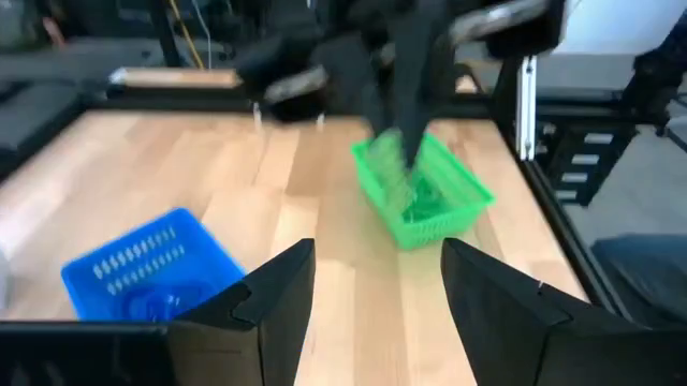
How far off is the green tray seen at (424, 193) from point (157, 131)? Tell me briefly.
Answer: About 0.460 m apart.
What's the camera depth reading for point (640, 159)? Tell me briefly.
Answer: Roughly 2.006 m from the viewpoint.
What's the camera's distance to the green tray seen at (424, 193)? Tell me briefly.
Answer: It's about 0.469 m away.
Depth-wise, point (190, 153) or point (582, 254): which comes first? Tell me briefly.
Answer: That would be point (582, 254).
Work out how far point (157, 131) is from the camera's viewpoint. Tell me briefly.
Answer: I'd estimate 0.593 m.
